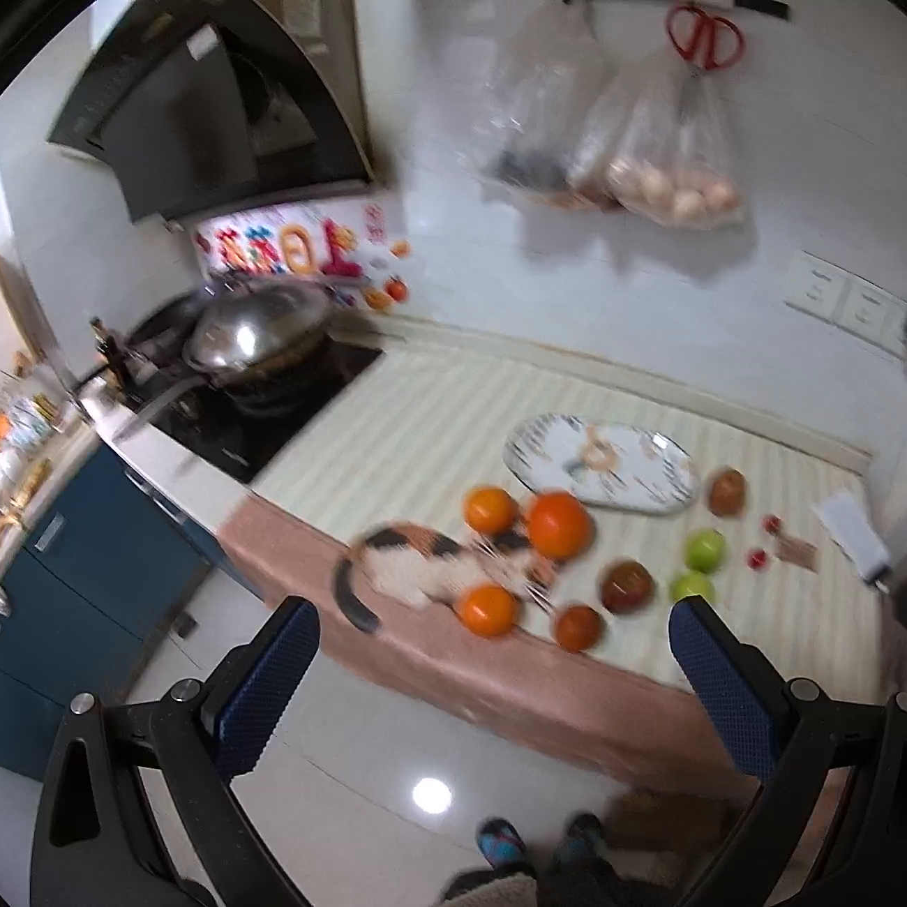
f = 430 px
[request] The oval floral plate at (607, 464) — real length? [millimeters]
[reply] About 289 millimeters
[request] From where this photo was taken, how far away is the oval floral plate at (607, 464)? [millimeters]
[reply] About 623 millimeters
